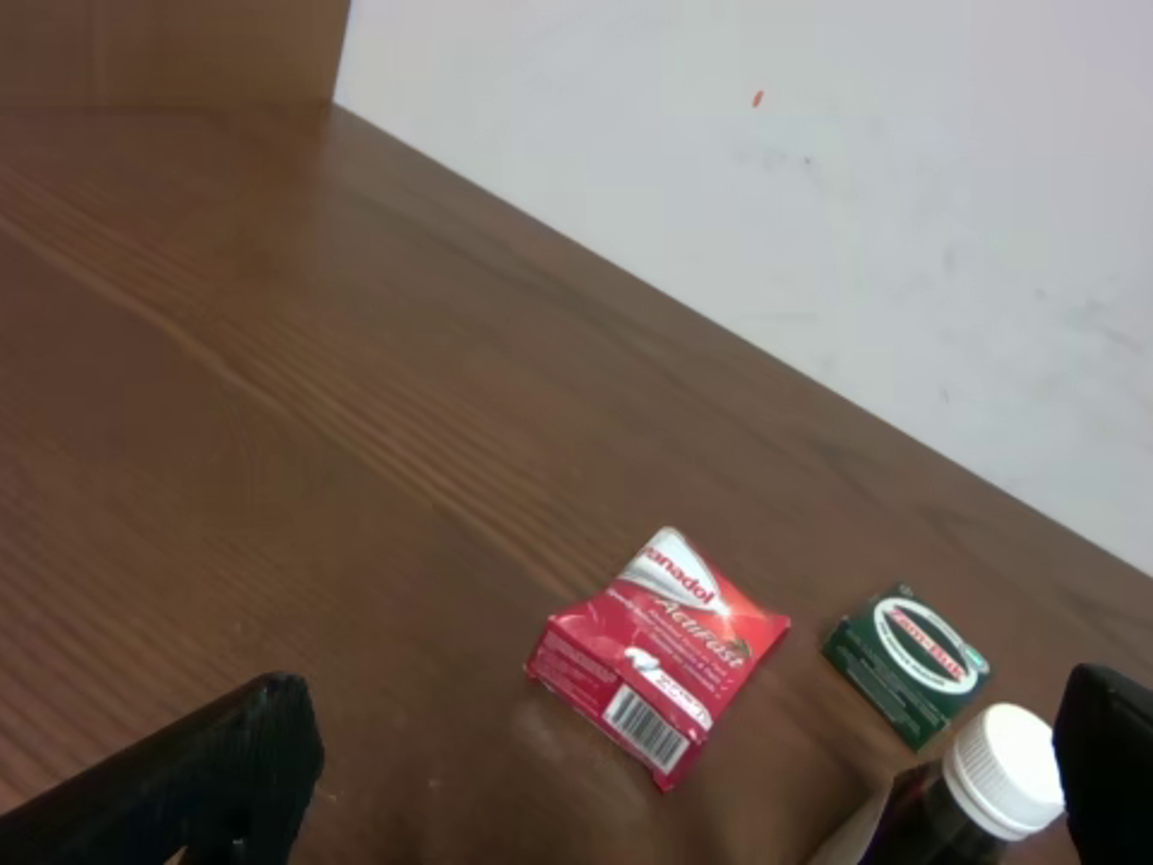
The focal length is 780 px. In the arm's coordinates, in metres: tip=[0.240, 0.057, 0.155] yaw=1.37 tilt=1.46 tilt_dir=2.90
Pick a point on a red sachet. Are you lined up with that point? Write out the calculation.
Red sachet: at (661, 654)
Going straight down, the gripper lands: below the image
Gap right in the image ≈ 0.055 m
Gap up in the image ≈ 0.134 m
Image right, in the arm's axes = (cos(yaw), sin(yaw)) = (cos(1.37), sin(1.37)) = (0.199, 0.980)
Image up, in the arm's axes = (-sin(yaw), cos(yaw)) = (-0.980, 0.199)
Move = gap right * image right + gap up * image up = 0.055 * (0.199, 0.980) + 0.134 * (-0.980, 0.199) = (-0.120, 0.081) m
New position = tip + move = (0.240, 0.057) + (-0.120, 0.081) = (0.120, 0.138) m
Distance to move = sqrt((-0.120)^2 + 0.081^2) = 0.145 m
Lined up (within 0.02 m)? 0.145 >= 0.02, so no
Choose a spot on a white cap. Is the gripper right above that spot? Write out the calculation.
White cap: at (988, 782)
Going straight down, the gripper lands: below the image
Gap right in the image ≈ 0.119 m
Gap up in the image ≈ 0.060 m
Image right, in the arm's axes = (cos(yaw), sin(yaw)) = (cos(1.37), sin(1.37)) = (0.199, 0.980)
Image up, in the arm's axes = (-sin(yaw), cos(yaw)) = (-0.980, 0.199)
Move = gap right * image right + gap up * image up = 0.119 * (0.199, 0.980) + 0.060 * (-0.980, 0.199) = (-0.035, 0.129) m
New position = tip + move = (0.240, 0.057) + (-0.035, 0.129) = (0.205, 0.186) m
Distance to move = sqrt((-0.035)^2 + 0.129^2) = 0.134 m
Lined up (within 0.02 m)? 0.134 >= 0.02, so no
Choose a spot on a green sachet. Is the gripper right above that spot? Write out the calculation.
Green sachet: at (909, 659)
Going straight down, the gripper lands: below the image
Gap right in the image ≈ 0.181 m
Gap up in the image ≈ 0.183 m
Image right, in the arm's axes = (cos(yaw), sin(yaw)) = (cos(1.37), sin(1.37)) = (0.199, 0.980)
Image up, in the arm's axes = (-sin(yaw), cos(yaw)) = (-0.980, 0.199)
Move = gap right * image right + gap up * image up = 0.181 * (0.199, 0.980) + 0.183 * (-0.980, 0.199) = (-0.143, 0.214) m
New position = tip + move = (0.240, 0.057) + (-0.143, 0.214) = (0.097, 0.271) m
Distance to move = sqrt((-0.143)^2 + 0.214^2) = 0.257 m
Lined up (within 0.02 m)? 0.257 >= 0.02, so no
